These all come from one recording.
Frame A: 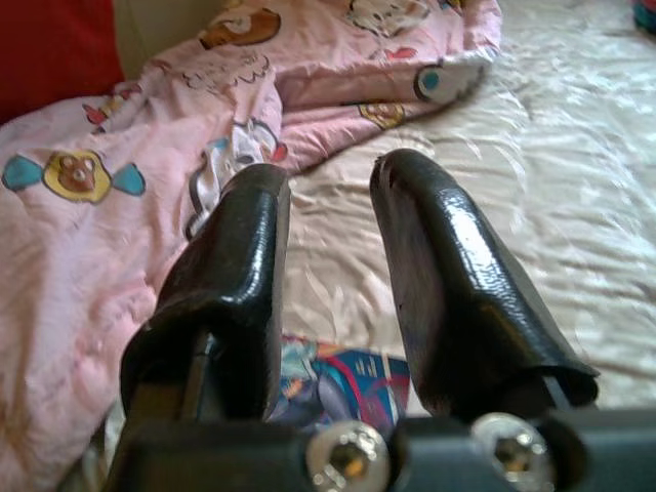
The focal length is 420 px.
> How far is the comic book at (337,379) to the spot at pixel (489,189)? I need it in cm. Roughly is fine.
34 cm
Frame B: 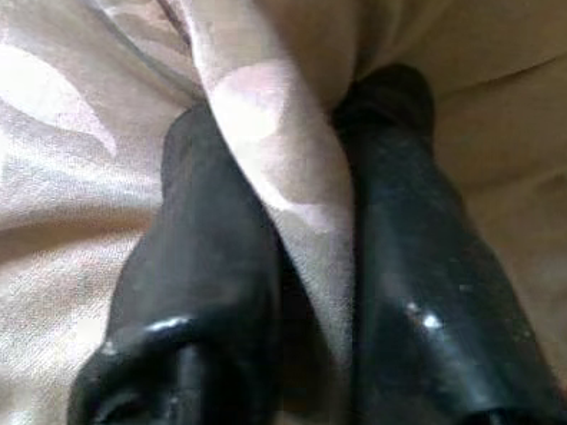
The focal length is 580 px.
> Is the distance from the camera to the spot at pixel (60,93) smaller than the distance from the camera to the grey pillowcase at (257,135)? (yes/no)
no
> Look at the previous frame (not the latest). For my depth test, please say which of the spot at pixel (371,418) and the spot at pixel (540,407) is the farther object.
the spot at pixel (371,418)
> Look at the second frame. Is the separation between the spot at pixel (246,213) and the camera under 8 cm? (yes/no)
yes
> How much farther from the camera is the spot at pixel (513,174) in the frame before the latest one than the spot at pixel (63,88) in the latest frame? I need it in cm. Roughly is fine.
48 cm
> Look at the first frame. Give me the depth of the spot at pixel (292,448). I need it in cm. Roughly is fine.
5 cm
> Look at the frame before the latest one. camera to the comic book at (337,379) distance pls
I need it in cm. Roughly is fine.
36 cm
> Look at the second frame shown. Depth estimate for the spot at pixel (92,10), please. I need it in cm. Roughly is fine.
8 cm
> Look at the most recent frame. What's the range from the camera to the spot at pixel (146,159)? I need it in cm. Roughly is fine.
9 cm
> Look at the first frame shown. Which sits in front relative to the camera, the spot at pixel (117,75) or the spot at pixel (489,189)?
the spot at pixel (489,189)
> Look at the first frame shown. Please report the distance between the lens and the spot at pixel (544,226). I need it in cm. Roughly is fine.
50 cm
